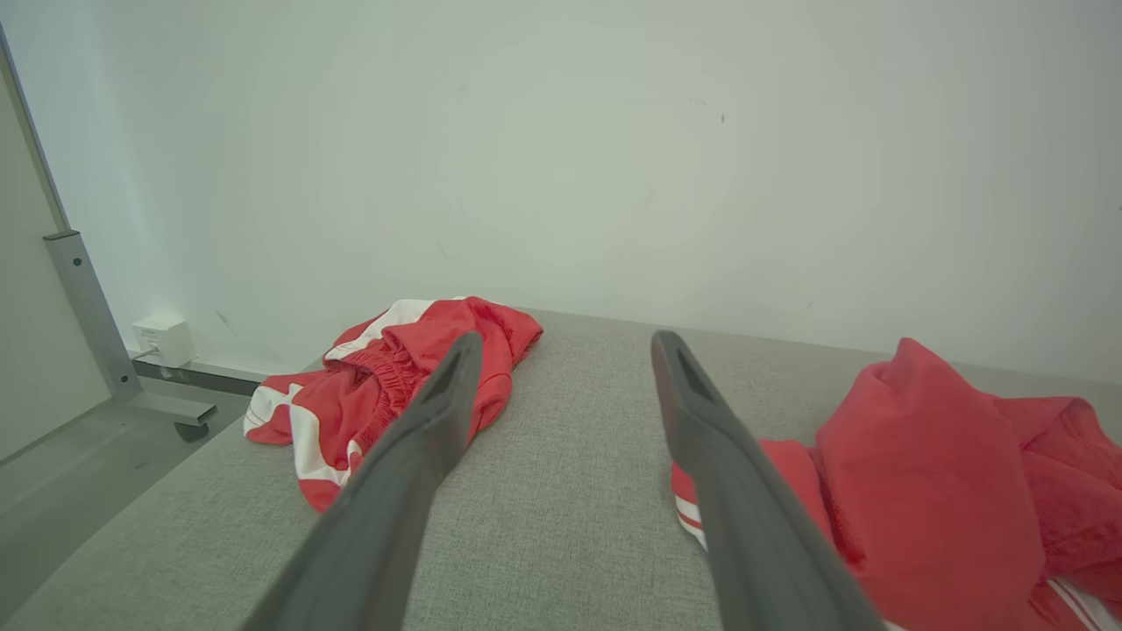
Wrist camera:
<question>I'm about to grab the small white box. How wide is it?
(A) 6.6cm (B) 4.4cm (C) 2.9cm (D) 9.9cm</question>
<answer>D</answer>
